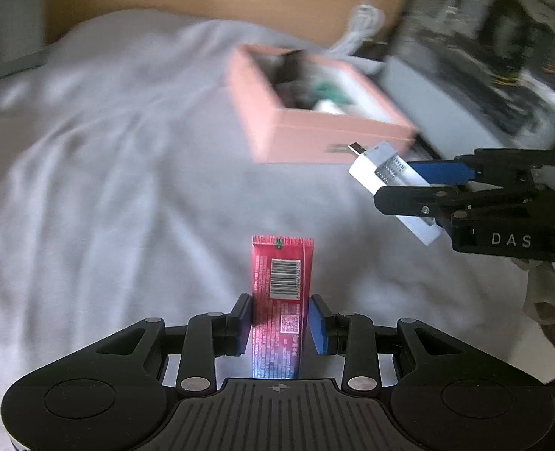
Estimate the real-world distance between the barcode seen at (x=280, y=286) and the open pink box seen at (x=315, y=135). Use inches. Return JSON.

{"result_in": 7.1}

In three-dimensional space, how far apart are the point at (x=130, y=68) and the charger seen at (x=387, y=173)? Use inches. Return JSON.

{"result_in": 13.2}

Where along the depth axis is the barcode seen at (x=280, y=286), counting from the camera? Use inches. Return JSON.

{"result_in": 5.5}

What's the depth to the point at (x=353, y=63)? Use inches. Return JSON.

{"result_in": 17.3}

